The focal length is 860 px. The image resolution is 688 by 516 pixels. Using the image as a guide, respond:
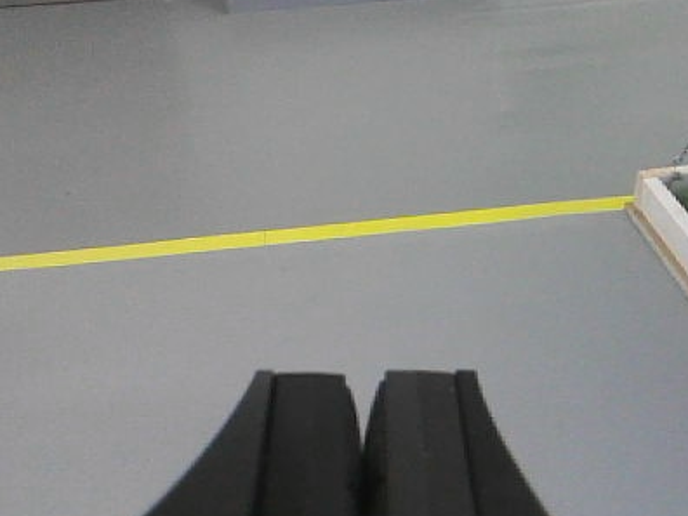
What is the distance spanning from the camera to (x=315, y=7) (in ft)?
9.593

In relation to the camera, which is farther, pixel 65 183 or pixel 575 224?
pixel 65 183

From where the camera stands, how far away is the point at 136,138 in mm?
2192

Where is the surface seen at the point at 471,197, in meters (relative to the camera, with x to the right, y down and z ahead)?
(0.277, -0.132, 1.852)

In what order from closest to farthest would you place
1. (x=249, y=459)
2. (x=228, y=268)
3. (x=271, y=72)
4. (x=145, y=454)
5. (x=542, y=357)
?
1. (x=249, y=459)
2. (x=145, y=454)
3. (x=542, y=357)
4. (x=228, y=268)
5. (x=271, y=72)

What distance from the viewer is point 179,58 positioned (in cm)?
261.8

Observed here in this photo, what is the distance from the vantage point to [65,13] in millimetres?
3037

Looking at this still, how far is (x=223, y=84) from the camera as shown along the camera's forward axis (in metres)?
2.431

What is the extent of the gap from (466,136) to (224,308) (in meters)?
0.814

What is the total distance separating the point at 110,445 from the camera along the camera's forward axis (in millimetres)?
1336

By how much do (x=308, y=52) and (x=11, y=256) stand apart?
3.829 ft

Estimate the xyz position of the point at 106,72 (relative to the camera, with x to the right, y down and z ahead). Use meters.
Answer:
(-0.706, -0.555, 2.563)

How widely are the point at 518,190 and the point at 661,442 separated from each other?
73.6cm

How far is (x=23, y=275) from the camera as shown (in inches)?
67.88

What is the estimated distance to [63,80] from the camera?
253.3 cm

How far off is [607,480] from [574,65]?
4.877ft

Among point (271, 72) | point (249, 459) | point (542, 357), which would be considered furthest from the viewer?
point (271, 72)

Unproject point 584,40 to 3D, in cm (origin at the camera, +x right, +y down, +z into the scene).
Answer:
(72.2, -65.2, 253.4)

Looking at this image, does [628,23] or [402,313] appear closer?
[402,313]

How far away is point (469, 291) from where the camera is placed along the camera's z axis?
157.9 cm

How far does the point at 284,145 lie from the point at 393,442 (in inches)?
79.82

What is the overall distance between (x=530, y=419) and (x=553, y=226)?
1.777 feet
